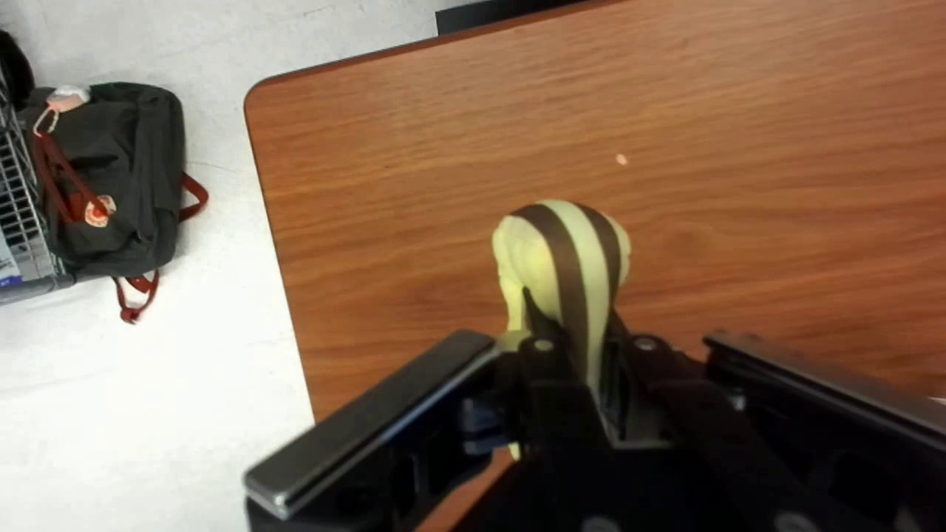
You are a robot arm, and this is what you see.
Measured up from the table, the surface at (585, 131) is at 0.0 centimetres.
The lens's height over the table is 27.5 centimetres.
